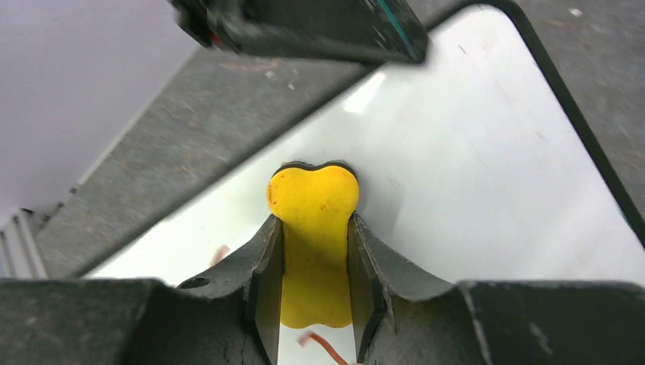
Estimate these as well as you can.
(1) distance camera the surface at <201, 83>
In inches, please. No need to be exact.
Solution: roughly 19 in
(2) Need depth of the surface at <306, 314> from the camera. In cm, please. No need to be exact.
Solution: roughly 14 cm
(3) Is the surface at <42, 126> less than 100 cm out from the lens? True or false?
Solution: true
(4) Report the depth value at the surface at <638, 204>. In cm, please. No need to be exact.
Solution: roughly 22 cm
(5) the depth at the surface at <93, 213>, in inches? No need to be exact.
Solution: roughly 18 in
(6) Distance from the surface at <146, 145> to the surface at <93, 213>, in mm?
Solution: roughly 116 mm
